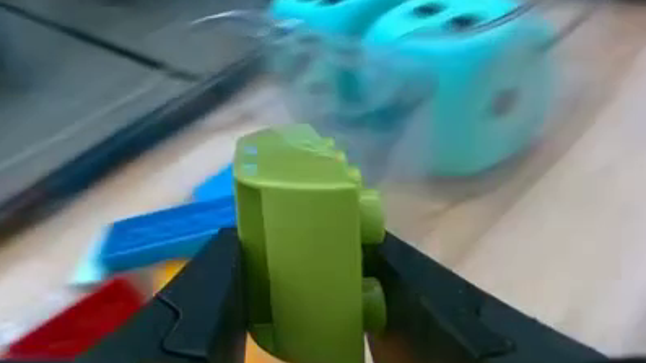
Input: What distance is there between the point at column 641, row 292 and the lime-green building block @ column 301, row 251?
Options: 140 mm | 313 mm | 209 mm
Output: 209 mm
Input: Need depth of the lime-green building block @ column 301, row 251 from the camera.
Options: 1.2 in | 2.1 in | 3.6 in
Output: 3.6 in
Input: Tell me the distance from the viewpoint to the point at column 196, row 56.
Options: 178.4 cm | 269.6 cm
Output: 269.6 cm
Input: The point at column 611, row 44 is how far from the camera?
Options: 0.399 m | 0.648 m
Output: 0.399 m
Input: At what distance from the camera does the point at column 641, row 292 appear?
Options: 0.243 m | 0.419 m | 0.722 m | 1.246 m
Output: 0.243 m
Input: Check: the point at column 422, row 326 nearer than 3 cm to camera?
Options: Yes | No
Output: No
